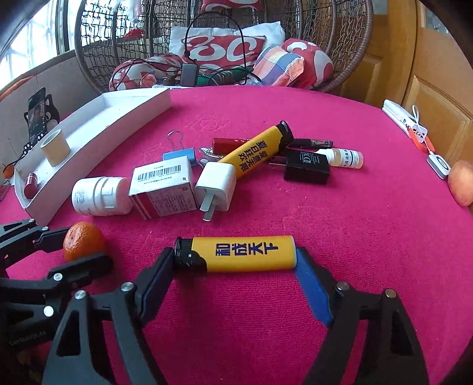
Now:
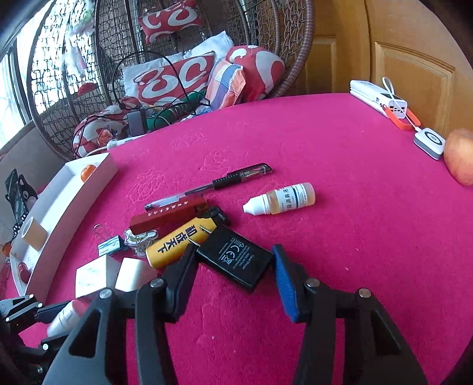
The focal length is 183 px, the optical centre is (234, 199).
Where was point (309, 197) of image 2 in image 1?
[359, 161]
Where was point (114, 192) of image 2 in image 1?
[169, 122]
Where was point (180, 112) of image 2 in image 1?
[226, 79]
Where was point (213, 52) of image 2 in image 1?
[264, 37]
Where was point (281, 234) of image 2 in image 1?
[339, 181]
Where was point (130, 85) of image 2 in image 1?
[176, 43]
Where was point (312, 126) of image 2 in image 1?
[353, 122]
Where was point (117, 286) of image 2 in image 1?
[201, 185]
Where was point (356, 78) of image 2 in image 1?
[390, 99]
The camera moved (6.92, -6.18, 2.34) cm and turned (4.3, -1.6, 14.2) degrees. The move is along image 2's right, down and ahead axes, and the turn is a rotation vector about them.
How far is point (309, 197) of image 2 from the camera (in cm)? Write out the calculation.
Same point in image 1: (359, 161)
Lens distortion: too large to triangulate
Depth ≈ 14.2 cm
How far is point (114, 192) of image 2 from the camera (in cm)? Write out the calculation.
Same point in image 1: (169, 122)
Lens distortion: too large to triangulate
Depth ≈ 24.0 cm
